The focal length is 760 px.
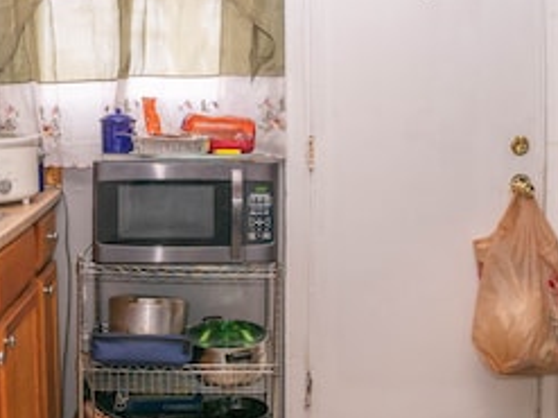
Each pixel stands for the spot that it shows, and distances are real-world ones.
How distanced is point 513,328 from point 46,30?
1.73m

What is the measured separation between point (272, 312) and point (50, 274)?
0.69m

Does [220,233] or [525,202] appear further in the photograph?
[525,202]

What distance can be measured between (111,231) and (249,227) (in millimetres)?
392

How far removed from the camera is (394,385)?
268 centimetres

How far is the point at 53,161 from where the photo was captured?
2372mm

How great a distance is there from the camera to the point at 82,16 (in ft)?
7.57

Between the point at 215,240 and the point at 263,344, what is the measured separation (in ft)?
1.21

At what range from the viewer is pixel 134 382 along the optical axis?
2.29 m

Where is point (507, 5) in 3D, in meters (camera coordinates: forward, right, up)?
(2.52, 0.74, 0.67)

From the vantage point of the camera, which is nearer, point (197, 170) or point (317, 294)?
point (197, 170)

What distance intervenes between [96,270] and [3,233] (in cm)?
47

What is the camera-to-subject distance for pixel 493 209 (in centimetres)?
262

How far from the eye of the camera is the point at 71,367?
2535mm

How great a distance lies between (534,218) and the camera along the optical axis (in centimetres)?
255

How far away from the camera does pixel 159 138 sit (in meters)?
2.25

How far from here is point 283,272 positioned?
252 centimetres

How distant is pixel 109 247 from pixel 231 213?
1.18 feet

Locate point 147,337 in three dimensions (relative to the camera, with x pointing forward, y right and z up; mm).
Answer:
(2175, -375, -357)

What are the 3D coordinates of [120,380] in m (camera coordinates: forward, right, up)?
(2.28, -0.47, -0.50)

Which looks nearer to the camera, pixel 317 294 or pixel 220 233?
pixel 220 233
